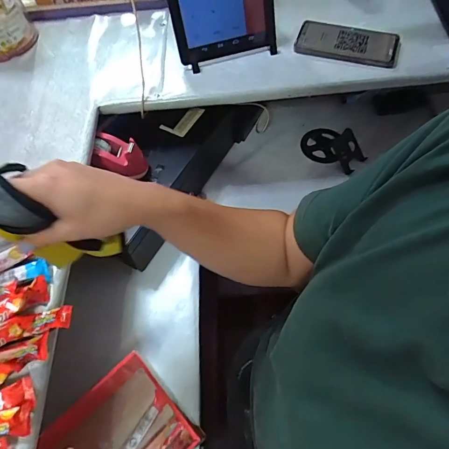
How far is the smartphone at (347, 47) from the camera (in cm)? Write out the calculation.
Edge pixels: (297, 36), (397, 52)
Real size across the line of sight ≈ 17.4 cm
Size in the image = sqrt((397 - 297)^2 + (52 - 36)^2) = 101 px
Focal length ≈ 350 px
Distance = focal length * real size / size in the image = 350 * 17.4 / 101 = 60.3 cm
